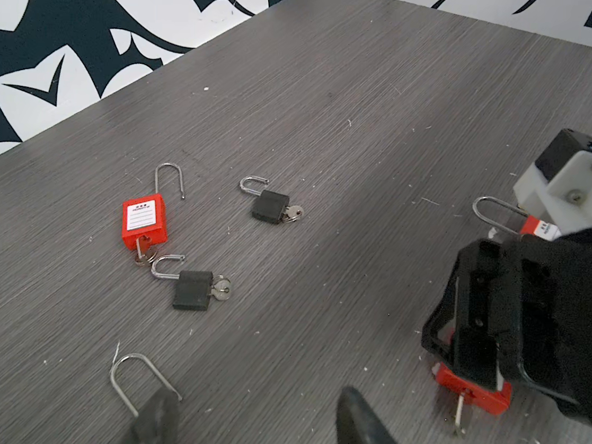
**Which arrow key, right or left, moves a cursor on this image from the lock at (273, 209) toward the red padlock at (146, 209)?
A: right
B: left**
B

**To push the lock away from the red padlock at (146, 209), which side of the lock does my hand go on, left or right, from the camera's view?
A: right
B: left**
B

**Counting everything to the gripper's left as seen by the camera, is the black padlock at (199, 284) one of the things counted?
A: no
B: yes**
B

